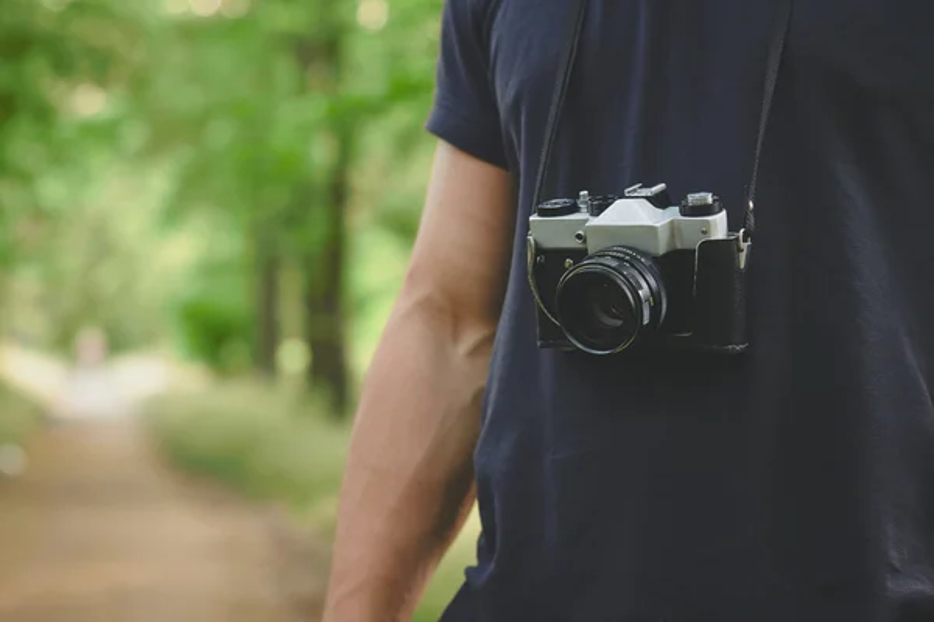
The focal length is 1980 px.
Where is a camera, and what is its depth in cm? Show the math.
Pixel: (637, 272)
Edge pixels: (528, 263), (744, 283)
Apparent size = sqrt((744 - 528)**2 + (283 - 263)**2) = 217 px
True size ~ 13.7 cm
Depth = focal length * true size / apparent size = 1980 * 13.7 / 217 = 125.0 cm
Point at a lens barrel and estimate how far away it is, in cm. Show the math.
Pixel: (610, 300)
Edge pixels: (565, 333), (657, 266)
Apparent size = sqrt((657 - 565)**2 + (333 - 266)**2) = 114 px
True size ~ 7.2 cm
Depth = focal length * true size / apparent size = 1980 * 7.2 / 114 = 125.1 cm
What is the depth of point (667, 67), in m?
1.255
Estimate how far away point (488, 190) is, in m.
1.323
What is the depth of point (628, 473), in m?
1.249
